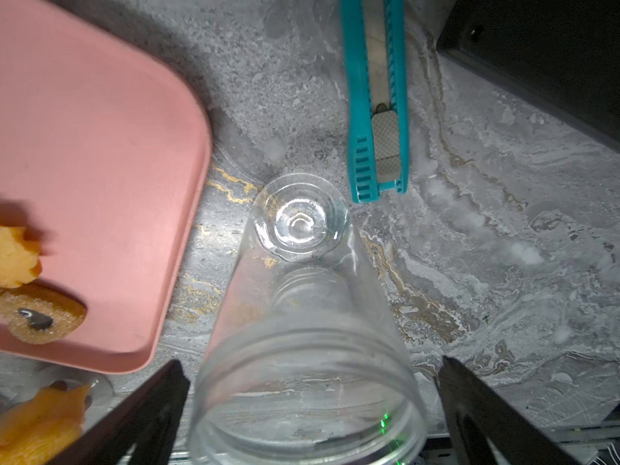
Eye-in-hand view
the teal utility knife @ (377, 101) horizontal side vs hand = right
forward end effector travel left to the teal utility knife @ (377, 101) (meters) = 0.084
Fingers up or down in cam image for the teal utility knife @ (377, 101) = up
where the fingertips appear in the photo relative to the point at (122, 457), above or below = above
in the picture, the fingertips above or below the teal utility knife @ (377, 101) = below
